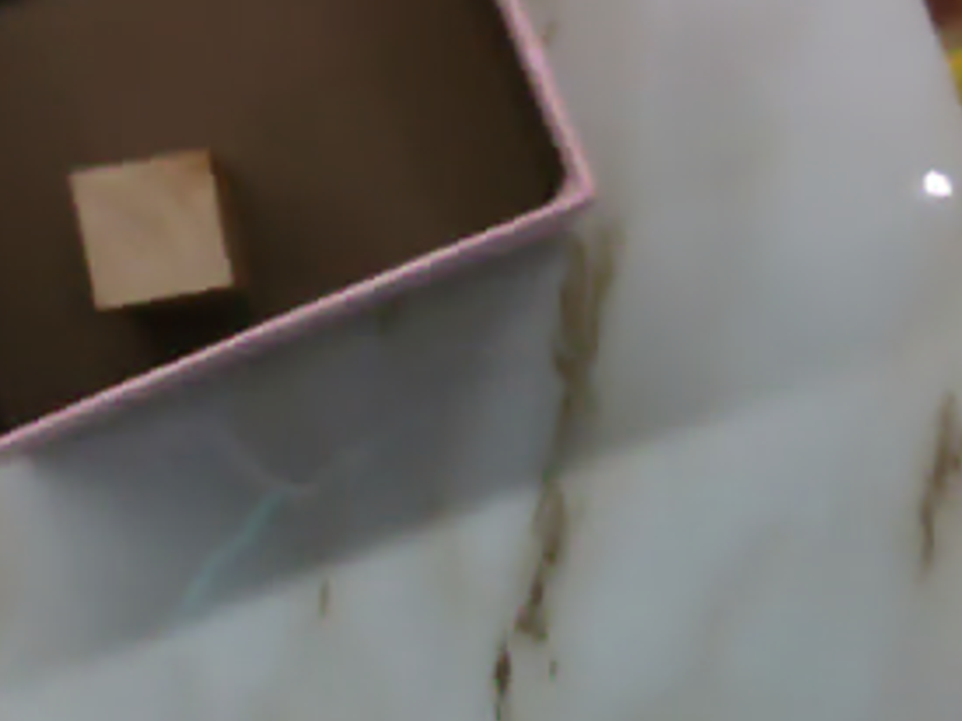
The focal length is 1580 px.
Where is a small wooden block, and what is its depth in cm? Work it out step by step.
Location: (145, 201)
Opposite edges: (85, 243), (230, 217)
Span in pixels = sqrt((230 - 85)^2 + (243 - 217)^2) = 147 px
True span: about 3.2 cm
Distance from the camera = focal length * true span / span in pixels = 1580 * 3.2 / 147 = 34.4 cm
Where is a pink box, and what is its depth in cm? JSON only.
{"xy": [15, 26], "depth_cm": 36.9}
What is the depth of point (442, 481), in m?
0.379
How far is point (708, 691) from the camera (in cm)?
38.2
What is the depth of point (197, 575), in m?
0.381
